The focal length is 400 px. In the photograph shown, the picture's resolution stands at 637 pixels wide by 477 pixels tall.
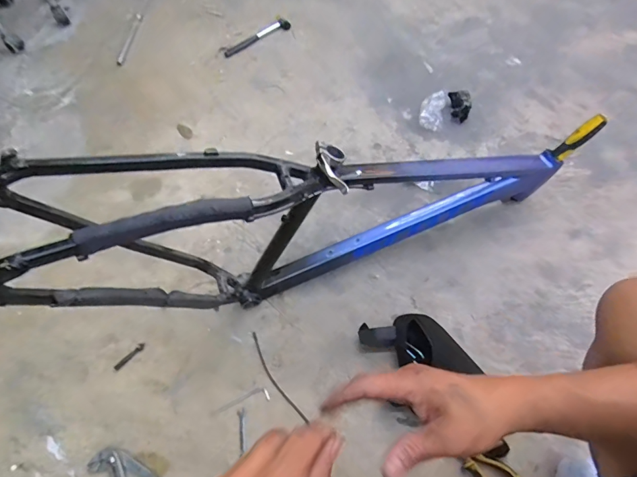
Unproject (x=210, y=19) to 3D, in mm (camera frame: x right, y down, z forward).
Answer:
(-376, -770, 1426)

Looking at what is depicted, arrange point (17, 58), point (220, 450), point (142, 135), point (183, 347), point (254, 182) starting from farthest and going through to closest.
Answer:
point (17, 58) > point (142, 135) > point (254, 182) > point (183, 347) > point (220, 450)

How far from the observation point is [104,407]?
81.0 cm

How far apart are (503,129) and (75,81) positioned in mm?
1295

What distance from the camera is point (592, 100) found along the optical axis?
3.541 feet

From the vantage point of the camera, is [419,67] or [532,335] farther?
[419,67]

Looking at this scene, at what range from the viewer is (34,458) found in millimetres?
769

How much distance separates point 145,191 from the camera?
3.435 feet

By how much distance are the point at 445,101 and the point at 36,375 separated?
46.30 inches

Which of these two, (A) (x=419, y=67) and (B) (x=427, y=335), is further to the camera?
(A) (x=419, y=67)

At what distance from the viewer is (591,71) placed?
3.649ft

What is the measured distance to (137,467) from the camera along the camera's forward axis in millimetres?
743

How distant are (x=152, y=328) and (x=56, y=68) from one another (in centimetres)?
99.2

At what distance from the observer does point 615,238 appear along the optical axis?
891mm

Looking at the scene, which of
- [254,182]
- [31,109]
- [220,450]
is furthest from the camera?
[31,109]

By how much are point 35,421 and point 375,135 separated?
1.00 m

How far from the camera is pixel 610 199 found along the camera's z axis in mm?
949

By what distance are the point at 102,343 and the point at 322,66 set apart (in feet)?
3.19

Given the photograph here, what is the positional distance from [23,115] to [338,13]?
1.07 m

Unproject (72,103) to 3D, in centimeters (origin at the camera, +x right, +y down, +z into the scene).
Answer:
(-75.2, -41.5, 126.1)

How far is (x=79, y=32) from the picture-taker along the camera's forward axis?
141.8 cm

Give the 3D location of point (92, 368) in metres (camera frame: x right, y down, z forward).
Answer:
(-0.465, 0.268, 0.846)

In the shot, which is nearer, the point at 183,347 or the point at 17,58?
the point at 183,347
